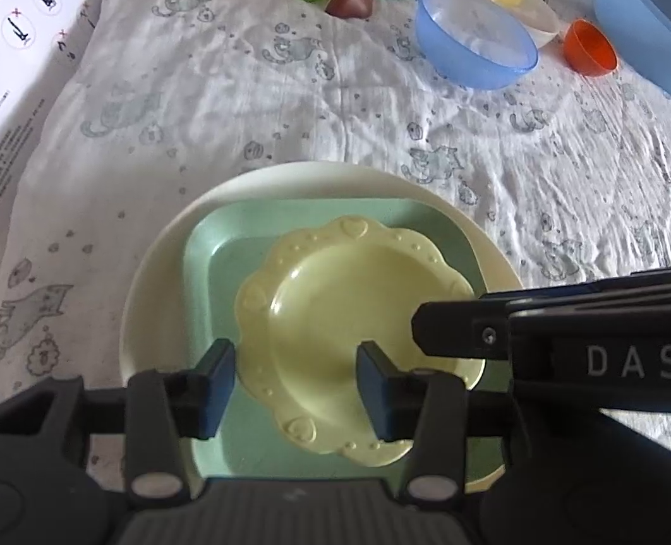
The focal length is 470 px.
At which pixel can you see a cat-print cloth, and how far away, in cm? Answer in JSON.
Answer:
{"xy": [289, 97], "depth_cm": 28.5}

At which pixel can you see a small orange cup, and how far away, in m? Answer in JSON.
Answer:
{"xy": [589, 50], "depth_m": 0.415}

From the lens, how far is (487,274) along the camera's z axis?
0.743 ft

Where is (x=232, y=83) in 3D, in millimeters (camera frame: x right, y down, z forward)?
(-65, -121, 278)

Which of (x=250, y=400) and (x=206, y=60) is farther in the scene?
(x=206, y=60)

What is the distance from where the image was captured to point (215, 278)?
20.5cm

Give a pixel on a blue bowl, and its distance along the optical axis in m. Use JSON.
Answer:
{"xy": [476, 34], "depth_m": 0.370}

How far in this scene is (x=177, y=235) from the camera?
20.0cm

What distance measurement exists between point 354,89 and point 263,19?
0.099 metres

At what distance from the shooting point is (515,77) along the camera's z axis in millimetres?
311

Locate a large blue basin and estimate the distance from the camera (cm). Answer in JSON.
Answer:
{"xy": [668, 28], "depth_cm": 37.8}

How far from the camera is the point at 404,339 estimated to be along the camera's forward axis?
17.7cm

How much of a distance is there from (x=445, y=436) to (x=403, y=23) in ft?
1.233

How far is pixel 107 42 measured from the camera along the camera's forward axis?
0.278 meters

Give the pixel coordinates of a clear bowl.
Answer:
(523, 5)

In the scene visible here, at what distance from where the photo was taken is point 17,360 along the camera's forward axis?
0.169 metres

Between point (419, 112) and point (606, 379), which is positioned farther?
point (419, 112)

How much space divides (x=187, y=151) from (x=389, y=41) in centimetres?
19.7

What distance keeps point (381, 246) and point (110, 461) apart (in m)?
0.141

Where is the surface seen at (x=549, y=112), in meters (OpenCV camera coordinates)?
(0.185, -0.131, 0.354)

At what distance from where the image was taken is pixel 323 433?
15.0 cm

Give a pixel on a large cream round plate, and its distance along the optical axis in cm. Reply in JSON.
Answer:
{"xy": [150, 312], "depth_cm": 18.4}

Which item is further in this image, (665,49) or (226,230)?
(665,49)
